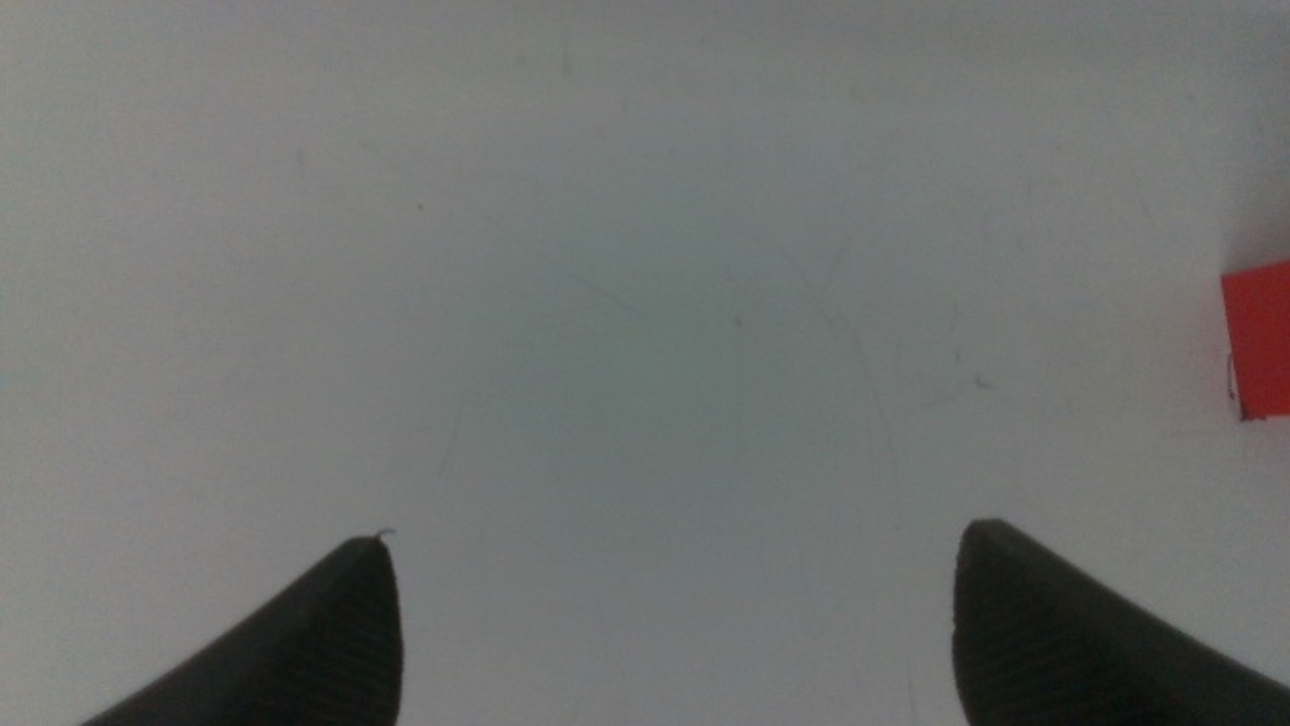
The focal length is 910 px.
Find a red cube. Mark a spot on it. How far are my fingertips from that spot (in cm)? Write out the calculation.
Where the fingertips would meet: pixel (683, 586), depth ≈ 11.9 cm
Red cube: pixel (1256, 289), depth ≈ 31.9 cm
Forward = object depth - fingertip depth = 31.9 - 11.9 = 20.0 cm
Right of the fingertips ≈ 20.6 cm
Down from the fingertips ≈ -5.6 cm
Straight-line distance = √(forward² + right² + down²) = √(20.0² + 20.6² + (-5.6)²) = 29.3 cm
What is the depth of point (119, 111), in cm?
27.6
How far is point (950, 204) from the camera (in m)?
0.32
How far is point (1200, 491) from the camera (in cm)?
32.7
